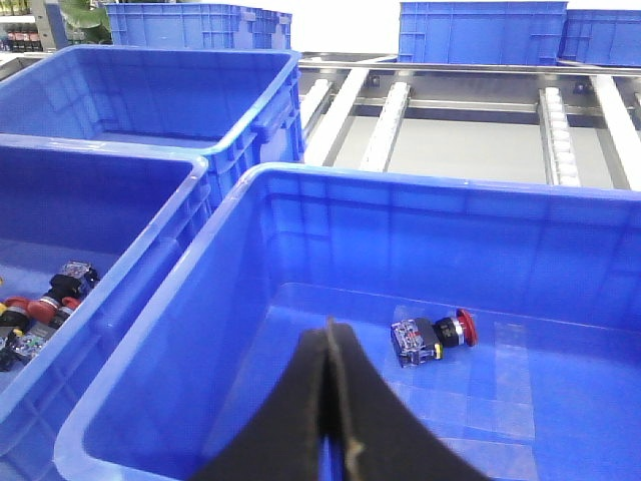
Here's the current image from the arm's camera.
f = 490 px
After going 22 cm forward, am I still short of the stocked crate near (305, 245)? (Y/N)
Y
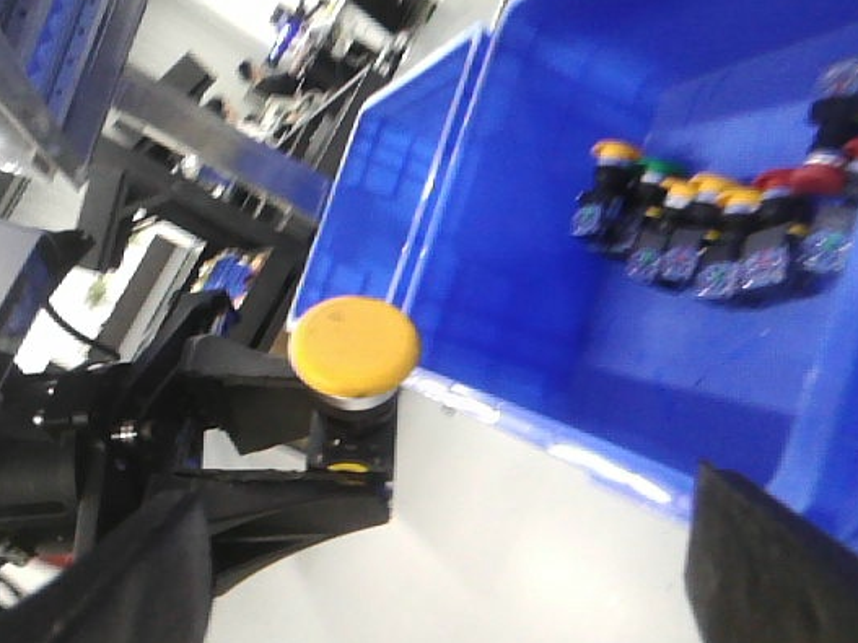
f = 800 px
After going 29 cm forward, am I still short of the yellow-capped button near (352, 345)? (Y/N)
N
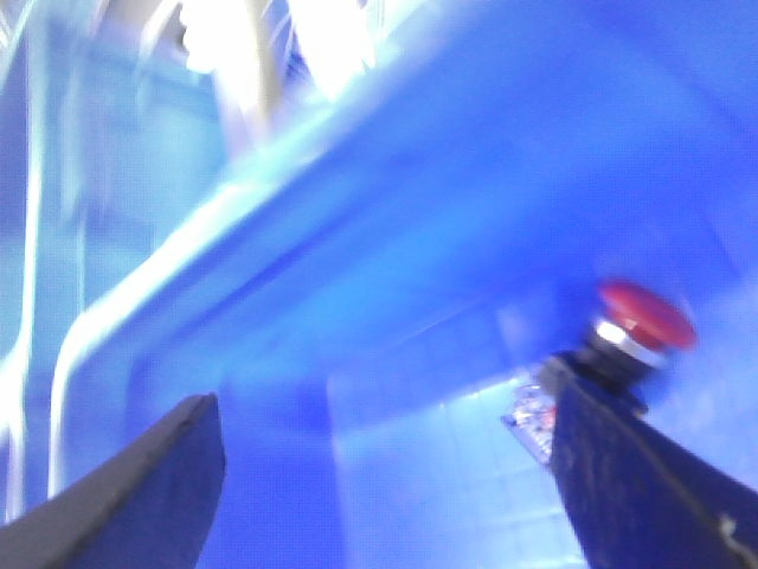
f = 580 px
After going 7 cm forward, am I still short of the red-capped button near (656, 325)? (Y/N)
Y
